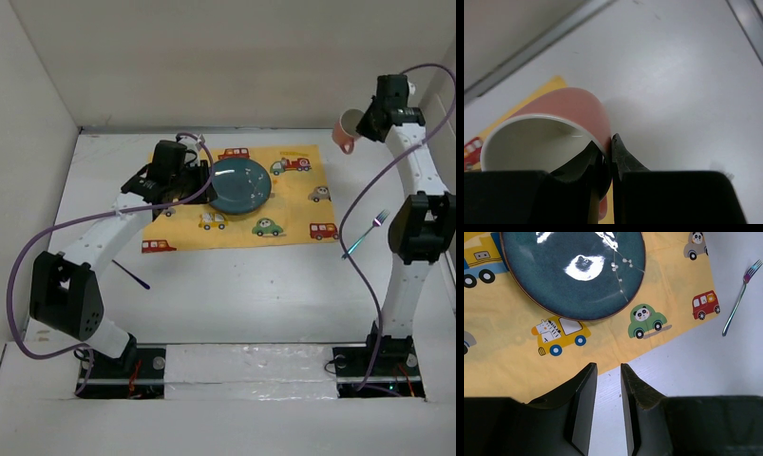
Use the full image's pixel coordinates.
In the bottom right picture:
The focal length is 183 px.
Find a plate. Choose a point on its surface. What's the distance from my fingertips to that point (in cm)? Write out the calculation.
Where the fingertips would meet: at (607, 366), depth: about 14.9 cm
Plate: at (572, 274), depth: about 28.2 cm
Forward = object depth - fingertip depth = 28.2 - 14.9 = 13.3 cm
Right of the fingertips: about -6.0 cm
Down from the fingertips: about -12.9 cm
Distance = sqrt(forward^2 + right^2 + down^2) = sqrt(13.3^2 + (-6.0)^2 + (-12.9)^2) = 19.5 cm
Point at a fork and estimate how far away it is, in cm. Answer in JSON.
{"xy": [739, 297], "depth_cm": 45.6}
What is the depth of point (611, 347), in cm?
32.5
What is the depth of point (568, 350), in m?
0.296
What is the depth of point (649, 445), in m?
0.052
